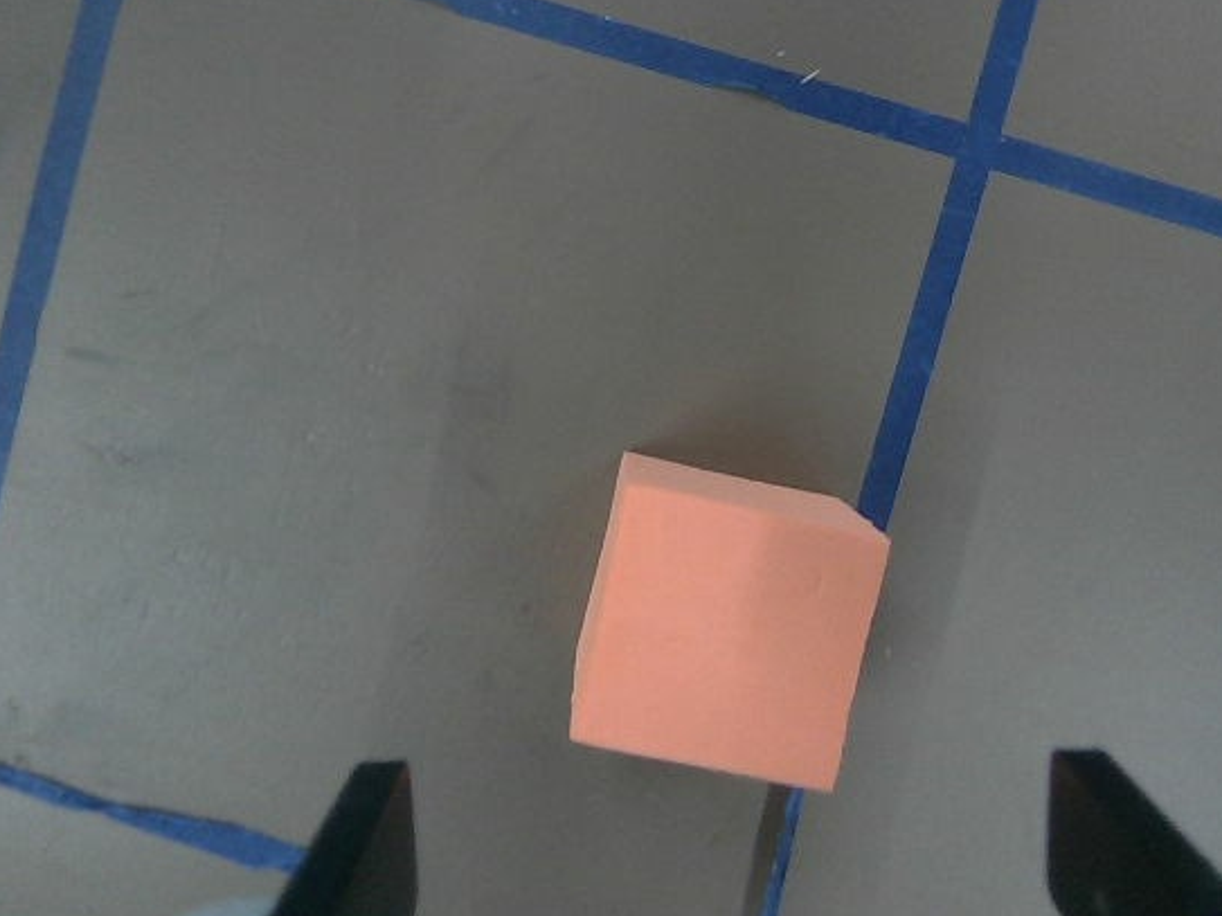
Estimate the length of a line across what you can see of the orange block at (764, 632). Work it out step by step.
Actual span ≈ 6.1 cm
Endpoints: (591, 594), (860, 653)
Span in pixels = sqrt((860 - 591)^2 + (653 - 594)^2) = 275 px
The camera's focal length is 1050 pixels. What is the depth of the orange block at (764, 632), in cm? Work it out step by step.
Distance = focal length * actual span / span in pixels = 1050 * 6.1 / 275 = 23.3 cm
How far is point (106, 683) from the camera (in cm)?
28.8
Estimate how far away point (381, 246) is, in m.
0.281
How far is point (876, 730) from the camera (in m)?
0.297
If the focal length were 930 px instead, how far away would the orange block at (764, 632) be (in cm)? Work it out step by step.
Distance = focal length * actual span / span in pixels = 930 * 6.1 / 275 = 20.6 cm
